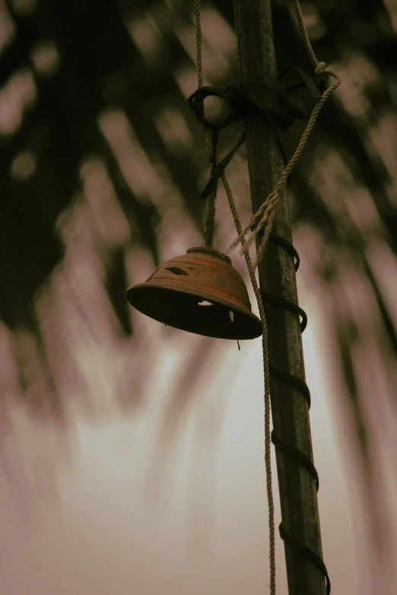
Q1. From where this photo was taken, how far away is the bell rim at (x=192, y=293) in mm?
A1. 1044 mm

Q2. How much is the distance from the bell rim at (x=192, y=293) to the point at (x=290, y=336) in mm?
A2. 123 mm

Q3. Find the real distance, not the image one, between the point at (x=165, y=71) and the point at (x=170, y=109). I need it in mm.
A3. 57 mm

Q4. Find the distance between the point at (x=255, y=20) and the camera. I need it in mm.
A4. 1151 mm

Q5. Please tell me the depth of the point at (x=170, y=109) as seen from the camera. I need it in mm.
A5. 1422 mm

